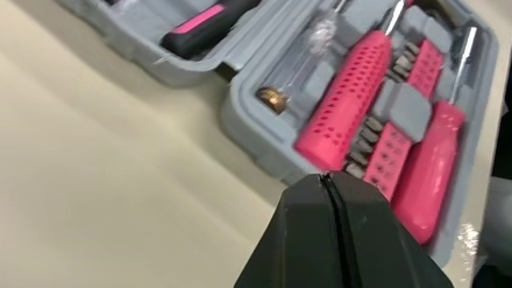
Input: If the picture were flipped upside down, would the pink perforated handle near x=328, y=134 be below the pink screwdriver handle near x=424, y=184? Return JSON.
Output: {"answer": "yes"}
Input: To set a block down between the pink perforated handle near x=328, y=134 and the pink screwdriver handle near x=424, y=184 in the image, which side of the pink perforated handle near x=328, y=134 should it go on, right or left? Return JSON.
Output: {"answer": "right"}
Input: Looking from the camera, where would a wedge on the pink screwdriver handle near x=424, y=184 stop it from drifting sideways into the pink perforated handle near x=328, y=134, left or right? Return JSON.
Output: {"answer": "left"}
